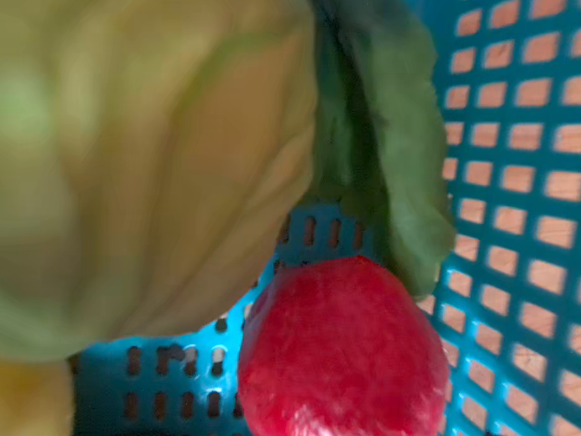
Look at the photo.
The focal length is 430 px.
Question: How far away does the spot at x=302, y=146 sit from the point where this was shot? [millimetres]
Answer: Roughly 73 millimetres

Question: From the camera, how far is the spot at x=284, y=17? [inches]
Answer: Roughly 2.5 inches

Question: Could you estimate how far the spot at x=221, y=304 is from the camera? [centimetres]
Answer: Roughly 8.4 centimetres

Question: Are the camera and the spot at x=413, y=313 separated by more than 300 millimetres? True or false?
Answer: False

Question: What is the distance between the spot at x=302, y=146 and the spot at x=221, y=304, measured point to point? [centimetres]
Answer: Roughly 3.3 centimetres

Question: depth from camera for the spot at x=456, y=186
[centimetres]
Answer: Roughly 13.1 centimetres

